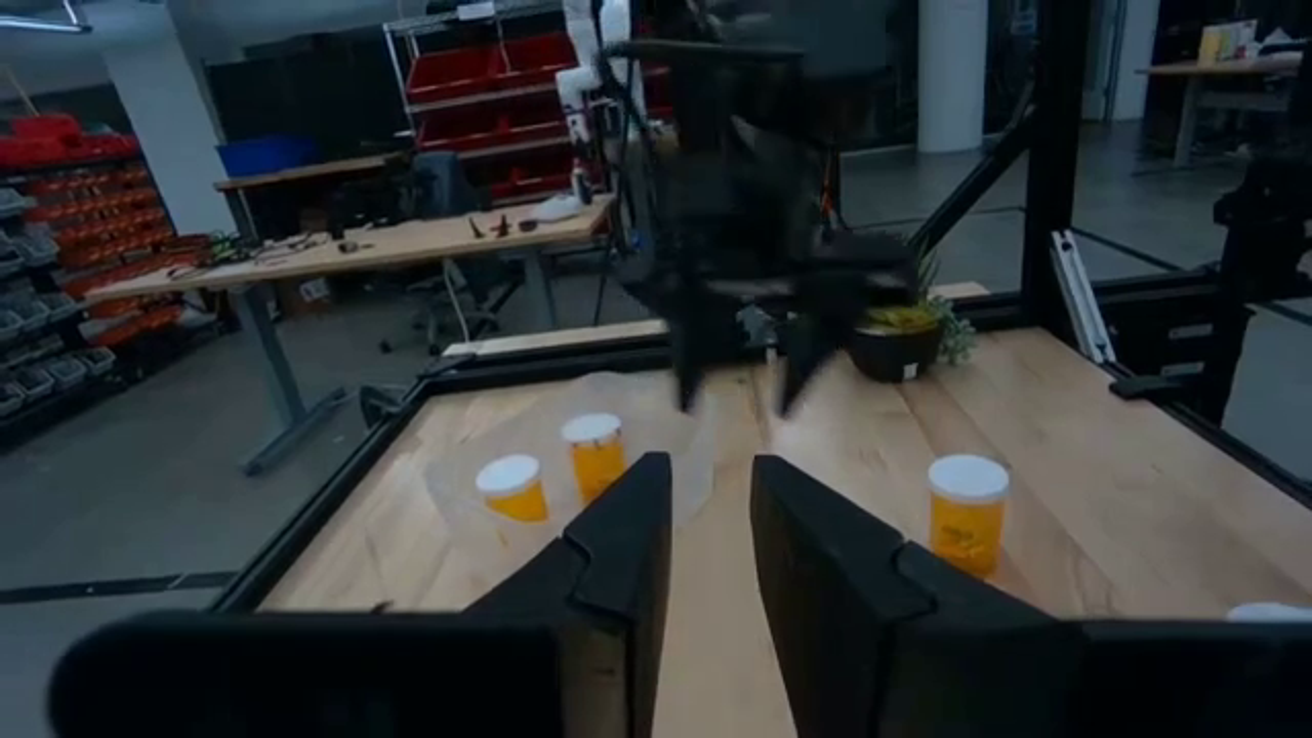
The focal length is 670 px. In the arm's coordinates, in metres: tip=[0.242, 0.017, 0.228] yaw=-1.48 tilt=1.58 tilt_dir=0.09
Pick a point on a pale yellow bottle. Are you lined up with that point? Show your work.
Pale yellow bottle: pixel (968, 478)
Spot straight below the gripper: below the image
Error right in the image ≈ 0.156 m
Error up in the image ≈ 0.265 m
Image right, in the arm's axes = (cos(yaw), sin(yaw)) = (cos(-1.48), sin(-1.48)) = (0.091, -0.996)
Image up, in the arm's axes = (-sin(yaw), cos(yaw)) = (0.996, 0.091)
Move = error right * image right + error up * image up = 0.156 * (0.091, -0.996) + 0.265 * (0.996, 0.091) = (0.278, -0.131) m
Goal = tip + move = (0.242, 0.017) + (0.278, -0.131) = (0.520, -0.114) m
Distance to move = sqrt(0.278^2 + (-0.131)^2) = 0.307 m
Lined up (within 0.02 m)? 0.307 >= 0.02, so no
